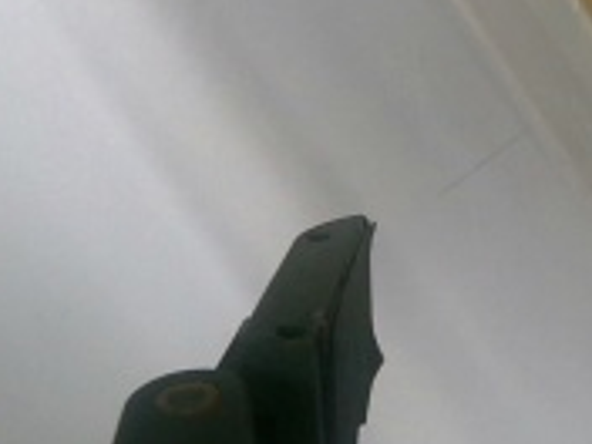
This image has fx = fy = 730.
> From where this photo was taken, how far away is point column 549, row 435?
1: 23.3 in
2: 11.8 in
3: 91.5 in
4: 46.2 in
2
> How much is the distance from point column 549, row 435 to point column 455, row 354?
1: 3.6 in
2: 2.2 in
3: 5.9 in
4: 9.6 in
2
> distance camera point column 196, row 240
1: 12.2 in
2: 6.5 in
1
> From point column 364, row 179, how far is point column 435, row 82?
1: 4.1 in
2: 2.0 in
2
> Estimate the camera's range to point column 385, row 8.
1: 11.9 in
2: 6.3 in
1
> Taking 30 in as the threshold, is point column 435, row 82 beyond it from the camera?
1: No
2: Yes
1
